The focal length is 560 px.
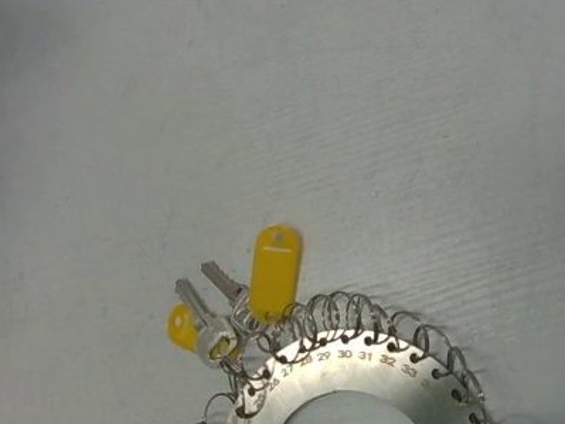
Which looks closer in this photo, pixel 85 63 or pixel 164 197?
pixel 164 197

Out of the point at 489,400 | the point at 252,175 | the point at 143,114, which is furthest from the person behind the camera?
the point at 143,114

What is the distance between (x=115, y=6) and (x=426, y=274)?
267mm

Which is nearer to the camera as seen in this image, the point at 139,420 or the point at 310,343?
the point at 310,343

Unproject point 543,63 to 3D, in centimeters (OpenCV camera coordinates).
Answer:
(11.1, -6.3, 22.3)

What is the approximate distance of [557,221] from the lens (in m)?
0.215

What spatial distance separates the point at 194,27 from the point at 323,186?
0.132m

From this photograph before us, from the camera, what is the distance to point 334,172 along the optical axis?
0.884ft

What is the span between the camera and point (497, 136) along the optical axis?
230 millimetres

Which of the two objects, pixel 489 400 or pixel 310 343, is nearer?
pixel 489 400

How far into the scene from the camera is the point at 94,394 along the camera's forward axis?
0.334 meters

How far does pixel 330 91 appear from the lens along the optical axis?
27.5 cm

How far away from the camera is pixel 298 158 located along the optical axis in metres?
0.281

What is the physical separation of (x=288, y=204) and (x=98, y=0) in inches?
8.20

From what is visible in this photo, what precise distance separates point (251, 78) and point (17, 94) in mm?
199

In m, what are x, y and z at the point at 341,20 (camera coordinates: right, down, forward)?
(0.030, -0.097, 0.276)

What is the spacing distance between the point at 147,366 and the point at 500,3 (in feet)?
0.843

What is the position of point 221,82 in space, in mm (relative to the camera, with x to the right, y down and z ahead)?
(-34, -72, 312)

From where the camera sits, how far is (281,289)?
0.896ft

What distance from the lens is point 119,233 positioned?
33.8 cm

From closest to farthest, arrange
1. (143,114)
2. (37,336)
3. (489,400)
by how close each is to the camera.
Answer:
(489,400)
(143,114)
(37,336)

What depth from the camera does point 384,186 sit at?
25.5cm

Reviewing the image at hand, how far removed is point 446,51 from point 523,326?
0.124 m
